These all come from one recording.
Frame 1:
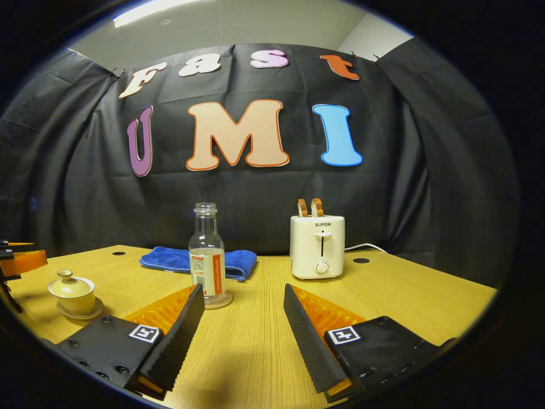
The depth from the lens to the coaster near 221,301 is 11 inches.
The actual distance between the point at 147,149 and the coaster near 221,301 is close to 24 inches.
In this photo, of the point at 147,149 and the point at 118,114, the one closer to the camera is the point at 147,149.
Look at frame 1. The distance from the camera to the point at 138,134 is 23 inches.
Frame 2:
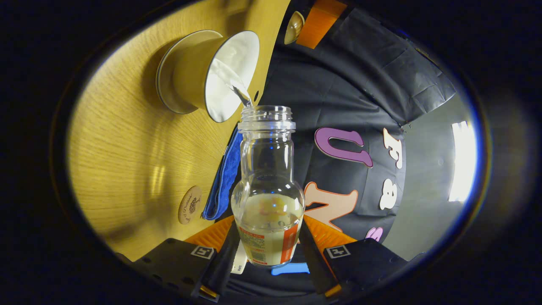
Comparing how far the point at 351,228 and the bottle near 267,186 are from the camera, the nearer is the bottle near 267,186.
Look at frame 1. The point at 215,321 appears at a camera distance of 8 inches.
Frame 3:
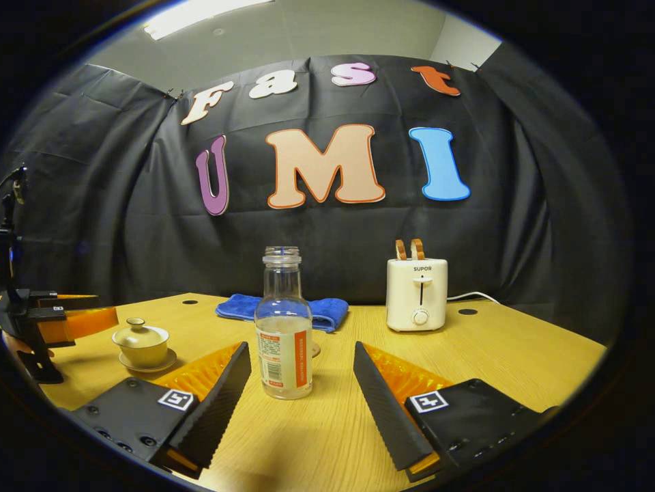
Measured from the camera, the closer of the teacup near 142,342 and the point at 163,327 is the teacup near 142,342.
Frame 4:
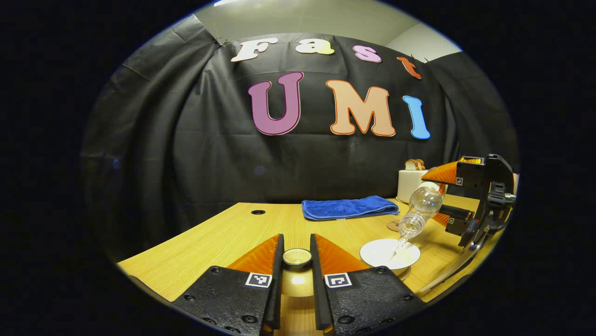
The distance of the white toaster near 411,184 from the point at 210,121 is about 36 inches.
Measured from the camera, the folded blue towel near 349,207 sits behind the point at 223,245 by 8 inches.
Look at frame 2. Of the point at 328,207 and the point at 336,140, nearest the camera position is the point at 328,207.
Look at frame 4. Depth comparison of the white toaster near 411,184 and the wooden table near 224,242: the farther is the white toaster.
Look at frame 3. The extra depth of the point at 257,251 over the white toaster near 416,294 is 13 inches.
